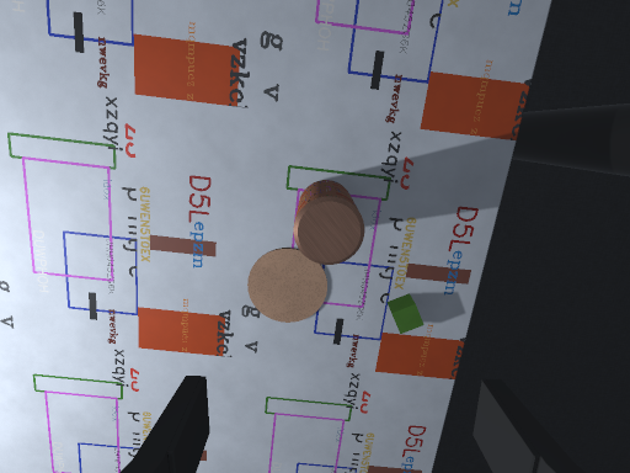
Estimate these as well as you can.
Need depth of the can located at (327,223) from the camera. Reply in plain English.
From the lens, the can located at (327,223) is about 13.4 inches away.
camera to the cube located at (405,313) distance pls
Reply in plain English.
The range from the camera to the cube located at (405,313) is 18.3 inches.
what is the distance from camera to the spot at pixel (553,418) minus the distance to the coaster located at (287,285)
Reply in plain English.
Behind the coaster located at (287,285), at a greater camera distance, sits the spot at pixel (553,418), by 35.9 inches.
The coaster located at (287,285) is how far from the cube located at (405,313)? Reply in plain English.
Taking depth into account, the cube located at (405,313) and the coaster located at (287,285) are 6.0 inches apart.
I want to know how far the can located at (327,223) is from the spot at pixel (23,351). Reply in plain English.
The Euclidean distance from the can located at (327,223) to the spot at pixel (23,351) measures 18.9 inches.
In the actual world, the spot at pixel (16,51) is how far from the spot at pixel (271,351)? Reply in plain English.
The direct distance between the spot at pixel (16,51) and the spot at pixel (271,351) works out to 18.2 inches.
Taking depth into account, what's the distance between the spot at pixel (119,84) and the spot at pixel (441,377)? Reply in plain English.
The vector from the spot at pixel (119,84) to the spot at pixel (441,377) has a length of 21.8 inches.
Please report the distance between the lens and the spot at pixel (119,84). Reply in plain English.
The camera is separated from the spot at pixel (119,84) by 16.6 inches.
